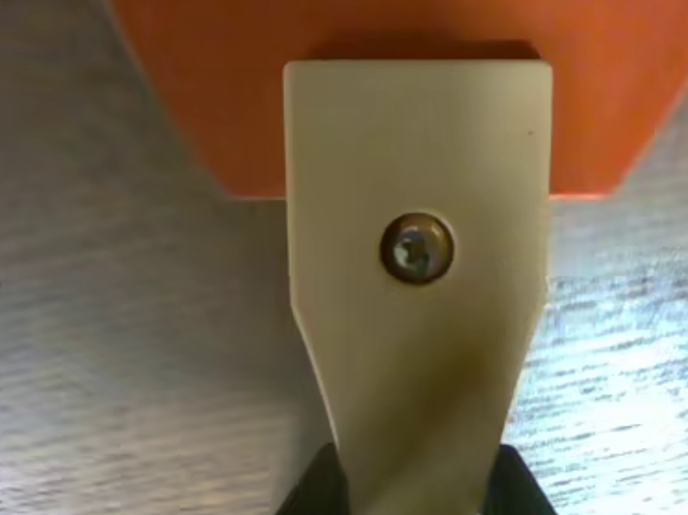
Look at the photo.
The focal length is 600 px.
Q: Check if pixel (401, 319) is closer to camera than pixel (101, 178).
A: Yes.
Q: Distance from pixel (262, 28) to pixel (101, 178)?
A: 40 millimetres.
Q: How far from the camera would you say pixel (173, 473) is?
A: 120 millimetres.
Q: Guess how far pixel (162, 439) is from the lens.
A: 117 millimetres.
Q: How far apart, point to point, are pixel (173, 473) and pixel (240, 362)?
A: 28 millimetres.
